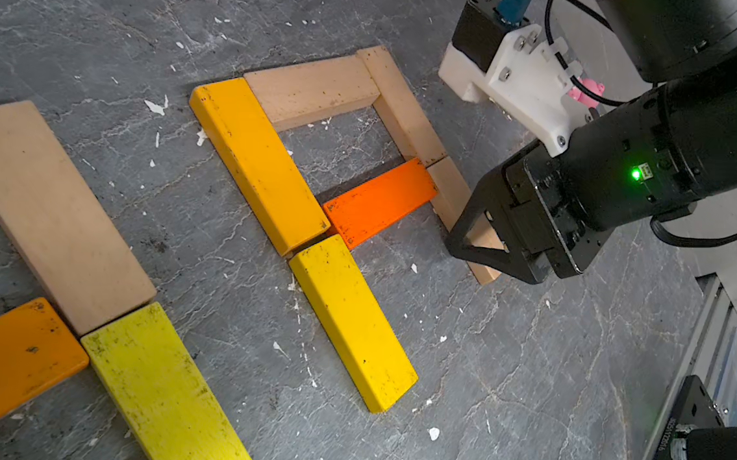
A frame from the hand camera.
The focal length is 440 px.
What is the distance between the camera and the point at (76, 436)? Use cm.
Around 17.4 cm.
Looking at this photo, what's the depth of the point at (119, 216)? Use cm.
21.2 cm or so.
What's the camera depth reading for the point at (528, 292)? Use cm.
I'd estimate 33.8 cm.
